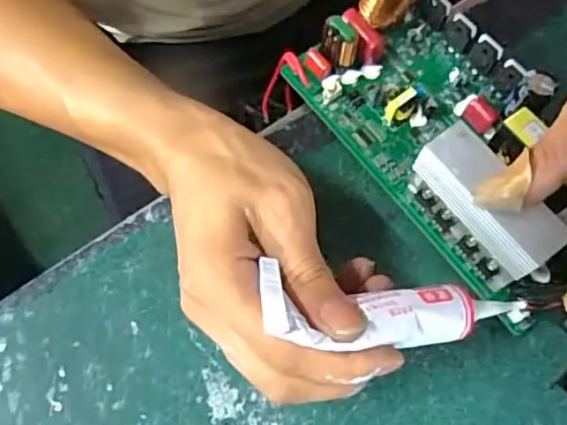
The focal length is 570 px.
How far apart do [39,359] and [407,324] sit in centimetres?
17.2

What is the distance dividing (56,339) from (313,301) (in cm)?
13.7

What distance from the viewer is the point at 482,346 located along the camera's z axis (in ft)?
0.915

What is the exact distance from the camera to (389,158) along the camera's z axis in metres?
0.310

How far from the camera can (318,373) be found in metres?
0.208

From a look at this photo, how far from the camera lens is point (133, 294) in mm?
281

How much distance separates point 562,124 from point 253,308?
0.144 m

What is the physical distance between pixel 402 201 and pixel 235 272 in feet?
0.407

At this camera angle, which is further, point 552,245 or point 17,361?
point 17,361

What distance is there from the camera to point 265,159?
0.770 ft

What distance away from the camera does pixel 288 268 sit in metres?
0.219

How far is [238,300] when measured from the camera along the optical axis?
0.208 metres

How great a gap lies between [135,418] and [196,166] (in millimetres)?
120

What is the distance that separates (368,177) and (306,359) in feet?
0.430

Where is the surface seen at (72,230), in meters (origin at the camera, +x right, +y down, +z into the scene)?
(-0.417, 0.036, 1.118)

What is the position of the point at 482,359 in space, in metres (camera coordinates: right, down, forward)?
(0.096, 0.071, 0.277)

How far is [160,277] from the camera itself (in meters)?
0.286

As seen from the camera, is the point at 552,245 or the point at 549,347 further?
the point at 549,347

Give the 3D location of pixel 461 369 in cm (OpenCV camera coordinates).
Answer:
(8.5, 7.5, 27.5)

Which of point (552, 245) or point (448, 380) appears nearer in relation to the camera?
point (552, 245)

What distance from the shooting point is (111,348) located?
272 mm
